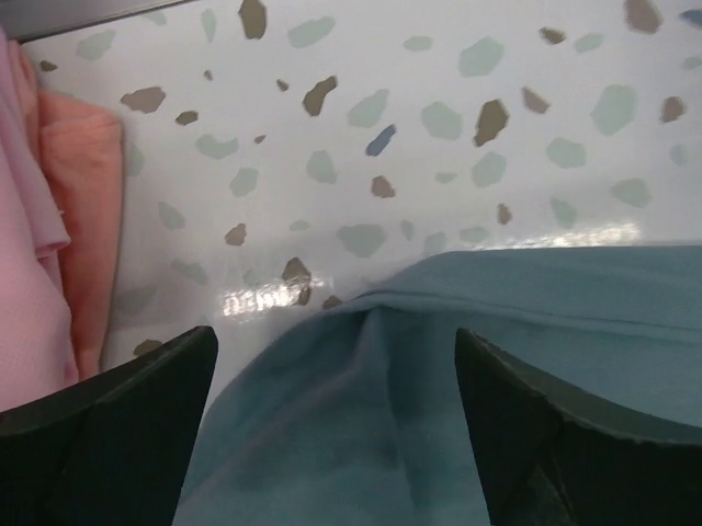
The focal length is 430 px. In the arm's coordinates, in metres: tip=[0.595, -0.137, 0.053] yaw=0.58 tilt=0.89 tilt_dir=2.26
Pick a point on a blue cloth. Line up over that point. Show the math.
Blue cloth: at (340, 430)
Going straight down, the gripper lands at: (347, 327)
Error right in the picture ≈ -0.003 m
Error up in the picture ≈ -0.042 m
Picture right, in the arm's axes = (cos(yaw), sin(yaw)) = (cos(0.58), sin(0.58)) = (0.836, 0.548)
Picture up, in the arm's axes = (-sin(yaw), cos(yaw)) = (-0.548, 0.836)
Move = error right × picture right + error up × picture up = -0.003 × (0.836, 0.548) + (-0.042) × (-0.548, 0.836) = (0.021, -0.037) m
New position = tip + move = (0.595, -0.137) + (0.021, -0.037) = (0.616, -0.174) m
Length of the move = √(0.021² + (-0.037)²) = 0.043 m
Lined up before the move (within 0.02 m)? 0.043 ≥ 0.02, so no
